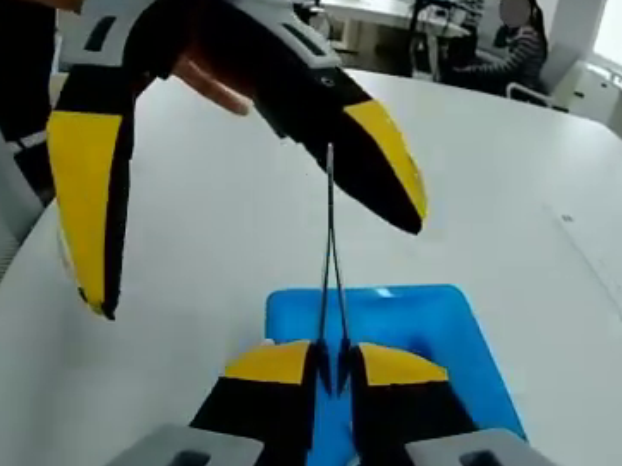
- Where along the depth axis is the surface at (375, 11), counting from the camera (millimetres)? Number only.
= 1842
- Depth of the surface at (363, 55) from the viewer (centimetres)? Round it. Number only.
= 280
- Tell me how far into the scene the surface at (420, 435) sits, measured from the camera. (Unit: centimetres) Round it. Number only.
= 7
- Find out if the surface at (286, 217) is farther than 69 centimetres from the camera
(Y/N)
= N.
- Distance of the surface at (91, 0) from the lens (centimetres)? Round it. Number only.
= 10
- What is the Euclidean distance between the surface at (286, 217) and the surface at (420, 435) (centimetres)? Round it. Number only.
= 28
